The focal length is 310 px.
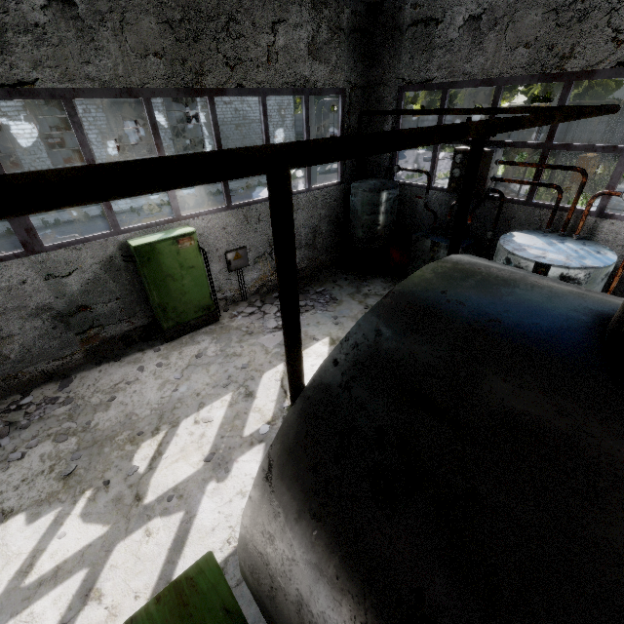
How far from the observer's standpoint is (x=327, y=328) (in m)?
7.93

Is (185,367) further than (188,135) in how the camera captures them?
No

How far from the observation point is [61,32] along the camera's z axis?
4.88m

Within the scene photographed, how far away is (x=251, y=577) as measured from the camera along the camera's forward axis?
1979 mm

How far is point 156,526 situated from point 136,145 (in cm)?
4463

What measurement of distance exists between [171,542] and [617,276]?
9202mm

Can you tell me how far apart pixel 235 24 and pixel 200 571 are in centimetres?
867

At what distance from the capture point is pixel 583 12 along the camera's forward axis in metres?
5.55

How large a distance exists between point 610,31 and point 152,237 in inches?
365

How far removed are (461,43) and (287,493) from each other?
9.55 meters

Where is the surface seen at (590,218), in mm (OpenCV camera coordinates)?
(5827, -1949, 6531)

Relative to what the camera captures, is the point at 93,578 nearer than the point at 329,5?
Yes

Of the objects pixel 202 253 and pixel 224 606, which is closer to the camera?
pixel 224 606

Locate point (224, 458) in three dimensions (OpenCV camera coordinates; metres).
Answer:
(-1.41, 2.38, 5.05)

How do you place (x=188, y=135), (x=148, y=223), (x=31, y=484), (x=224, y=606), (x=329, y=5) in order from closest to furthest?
(x=224, y=606)
(x=31, y=484)
(x=148, y=223)
(x=329, y=5)
(x=188, y=135)

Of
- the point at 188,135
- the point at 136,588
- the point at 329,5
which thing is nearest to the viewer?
the point at 136,588

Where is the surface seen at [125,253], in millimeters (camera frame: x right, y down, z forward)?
(-4007, -1245, 6695)

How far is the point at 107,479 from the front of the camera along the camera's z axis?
4832 mm

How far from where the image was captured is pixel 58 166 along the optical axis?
2283 centimetres

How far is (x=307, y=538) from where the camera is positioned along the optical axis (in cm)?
156

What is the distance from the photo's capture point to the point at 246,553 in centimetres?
197

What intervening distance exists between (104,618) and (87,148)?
6.96 m

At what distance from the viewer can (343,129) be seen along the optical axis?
361 inches
